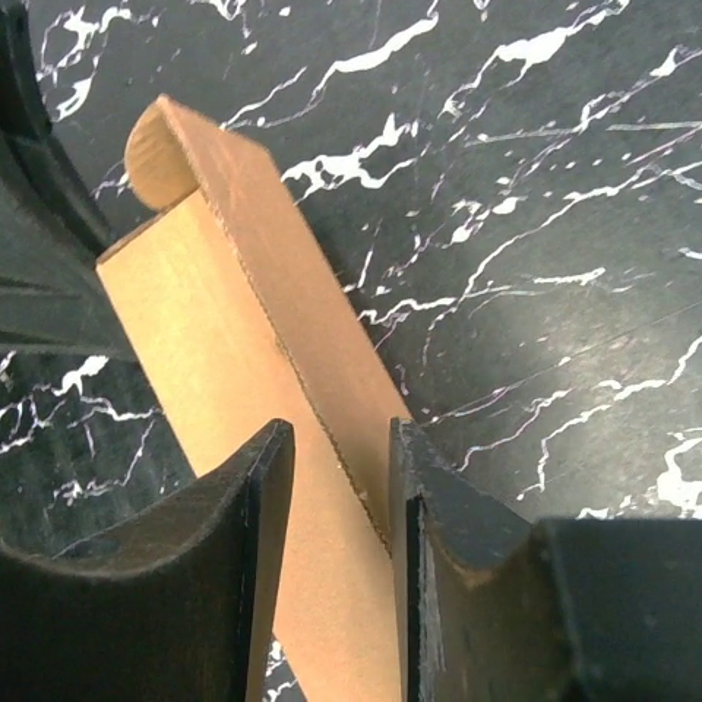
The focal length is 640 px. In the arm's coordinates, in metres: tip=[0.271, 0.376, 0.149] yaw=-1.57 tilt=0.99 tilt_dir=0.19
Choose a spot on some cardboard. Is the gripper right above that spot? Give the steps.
Cardboard: at (237, 315)
Spot straight below the gripper: (431, 423)
Offset right in the image: about -0.043 m
Offset up in the image: about 0.035 m
Image right, in the arm's axes = (cos(yaw), sin(yaw)) = (cos(-1.57), sin(-1.57)) = (0.001, -1.000)
Image up, in the arm's axes = (-sin(yaw), cos(yaw)) = (1.000, 0.001)
Move = offset right * image right + offset up * image up = -0.043 * (0.001, -1.000) + 0.035 * (1.000, 0.001) = (0.035, 0.043) m
New position = tip + move = (0.271, 0.376) + (0.035, 0.043) = (0.306, 0.419) m
Length of the move = sqrt(0.035^2 + 0.043^2) = 0.055 m
Lined up (within 0.02 m)? 0.055 >= 0.02, so no
